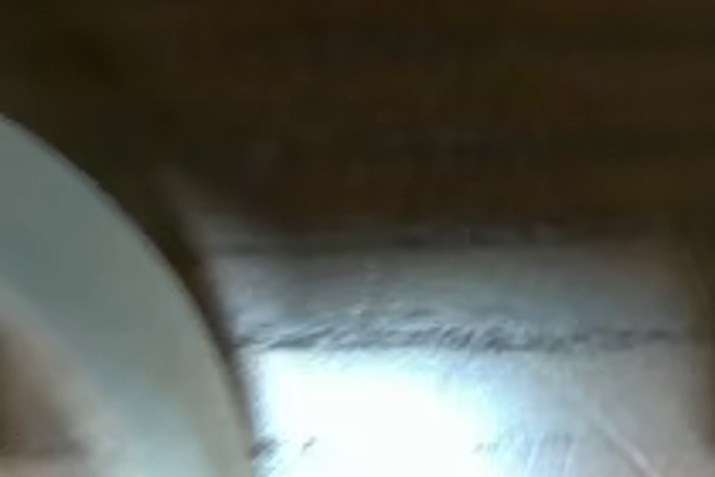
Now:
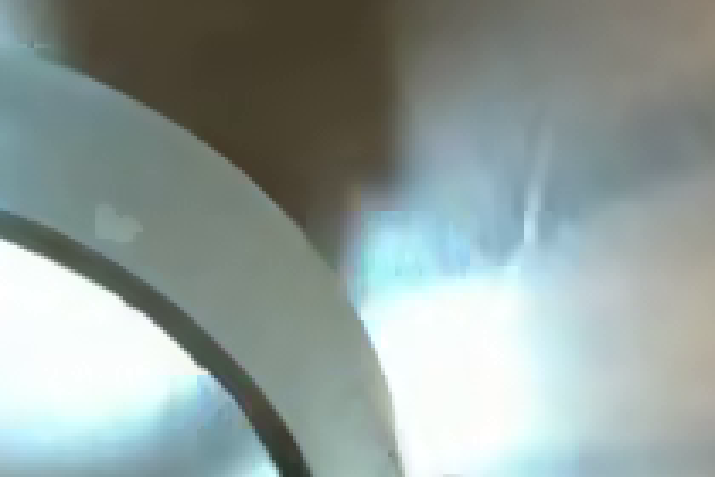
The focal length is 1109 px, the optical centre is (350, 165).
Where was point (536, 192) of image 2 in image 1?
out of view
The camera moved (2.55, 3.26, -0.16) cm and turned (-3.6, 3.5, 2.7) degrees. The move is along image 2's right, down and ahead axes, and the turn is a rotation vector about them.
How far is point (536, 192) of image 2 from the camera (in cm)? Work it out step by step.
Same point in image 1: out of view, so can't triangulate
Depth ≈ 12.4 cm
